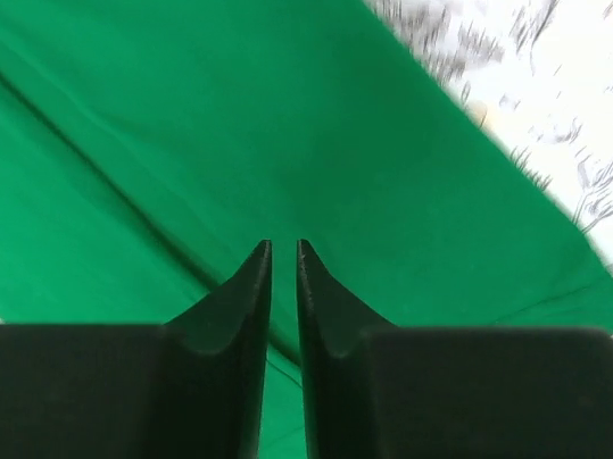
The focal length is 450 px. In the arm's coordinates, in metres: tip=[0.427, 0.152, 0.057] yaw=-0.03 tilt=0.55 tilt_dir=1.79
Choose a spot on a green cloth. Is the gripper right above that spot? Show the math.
Green cloth: at (162, 92)
Where the gripper would land: (300, 200)
Error right in the picture ≈ -0.058 m
Error up in the picture ≈ 0.045 m
Picture right, in the arm's axes = (cos(yaw), sin(yaw)) = (cos(-0.03), sin(-0.03)) = (1.000, -0.030)
Picture up, in the arm's axes = (-sin(yaw), cos(yaw)) = (0.030, 1.000)
Move = error right × picture right + error up × picture up = -0.058 × (1.000, -0.030) + 0.045 × (0.030, 1.000) = (-0.057, 0.047) m
Target = tip + move = (0.427, 0.152) + (-0.057, 0.047) = (0.370, 0.199) m
Length of the move = √((-0.057)² + 0.047²) = 0.074 m
Lined up (within 0.02 m)? 0.074 ≥ 0.02, so no
